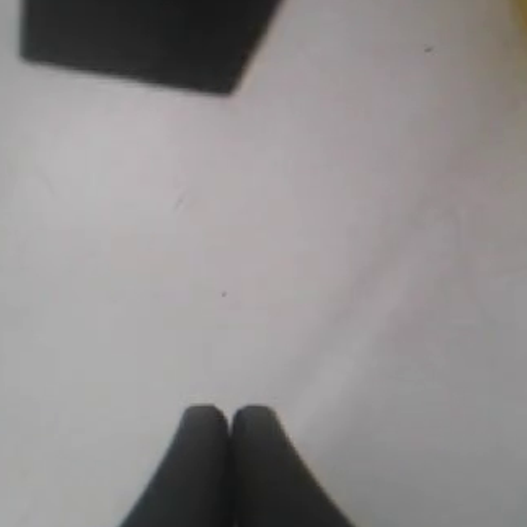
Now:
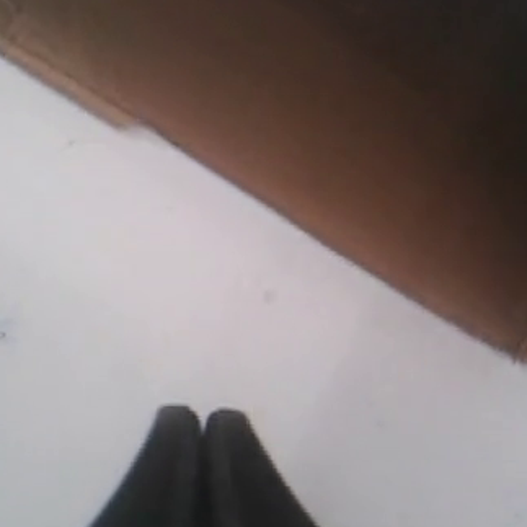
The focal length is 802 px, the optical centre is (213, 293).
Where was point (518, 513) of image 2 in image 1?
out of view
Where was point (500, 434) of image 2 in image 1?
out of view
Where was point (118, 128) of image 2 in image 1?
out of view
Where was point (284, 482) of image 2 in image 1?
on the gripper
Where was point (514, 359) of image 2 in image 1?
out of view
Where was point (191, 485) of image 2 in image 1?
on the gripper
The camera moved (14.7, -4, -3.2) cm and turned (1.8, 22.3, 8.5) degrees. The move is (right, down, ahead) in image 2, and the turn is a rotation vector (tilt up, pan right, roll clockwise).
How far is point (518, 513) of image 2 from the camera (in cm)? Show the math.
In image 1: out of view, so can't triangulate
Depth by eye: about 23.2 cm
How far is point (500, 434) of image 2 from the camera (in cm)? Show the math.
In image 1: out of view, so can't triangulate
Depth by eye: about 23.4 cm
